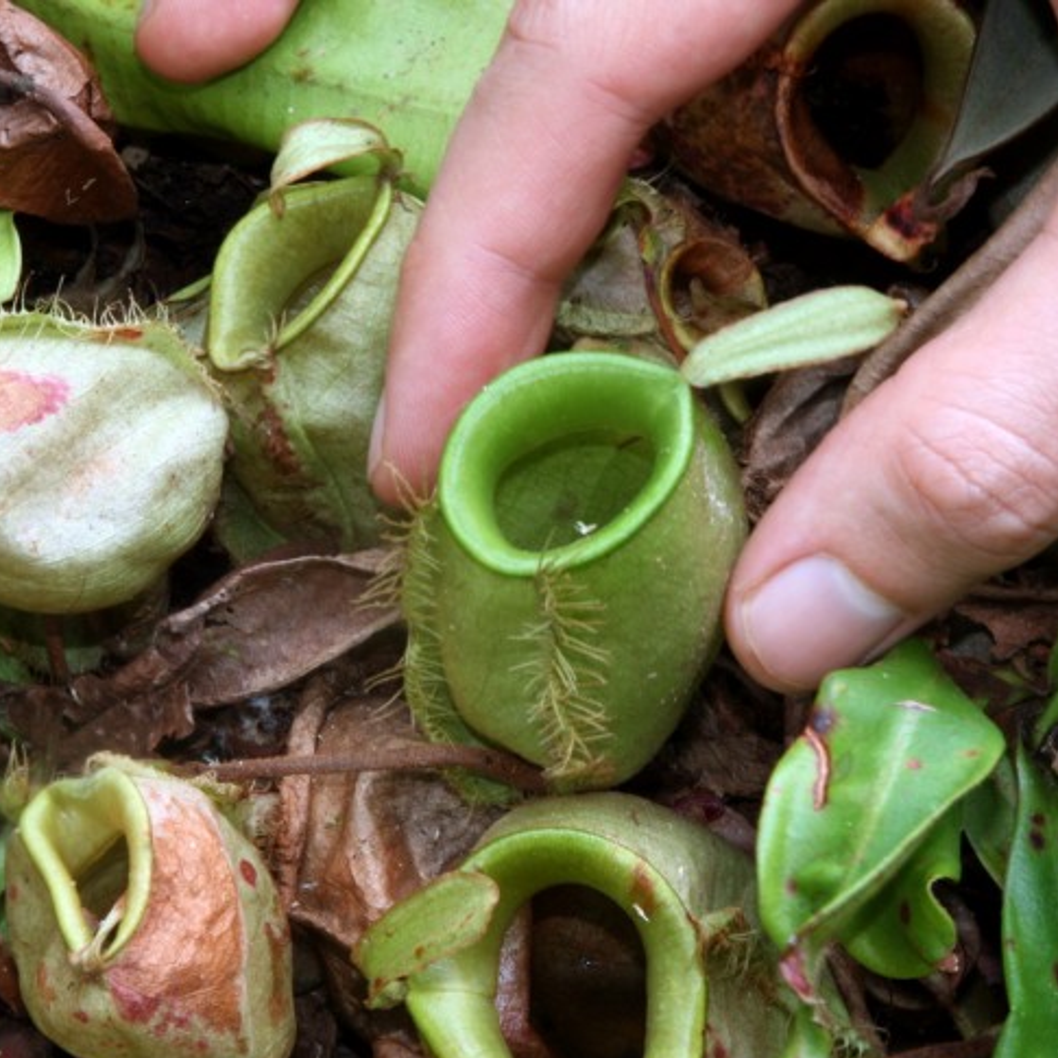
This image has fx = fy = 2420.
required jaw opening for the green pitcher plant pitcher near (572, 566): 0.04m
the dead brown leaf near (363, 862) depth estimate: 0.28m
